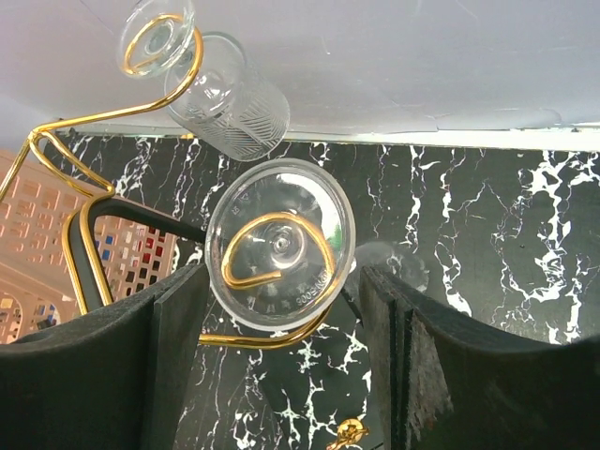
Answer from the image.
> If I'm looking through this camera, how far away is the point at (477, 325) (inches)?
3.2in
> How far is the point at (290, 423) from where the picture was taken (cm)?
40.0cm
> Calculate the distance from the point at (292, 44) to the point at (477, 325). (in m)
0.357m
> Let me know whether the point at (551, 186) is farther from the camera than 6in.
yes
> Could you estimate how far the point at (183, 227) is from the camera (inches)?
13.0in
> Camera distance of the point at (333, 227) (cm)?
14.2cm
